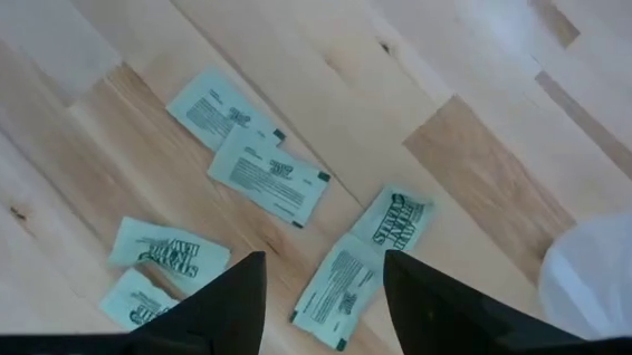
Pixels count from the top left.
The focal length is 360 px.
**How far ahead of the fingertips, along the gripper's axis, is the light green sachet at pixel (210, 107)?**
11.9 centimetres

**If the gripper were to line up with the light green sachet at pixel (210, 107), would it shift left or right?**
left

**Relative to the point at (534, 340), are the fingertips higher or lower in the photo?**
higher

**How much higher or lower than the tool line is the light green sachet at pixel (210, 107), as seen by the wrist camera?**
up 3.7 centimetres

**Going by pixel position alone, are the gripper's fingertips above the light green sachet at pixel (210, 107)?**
no

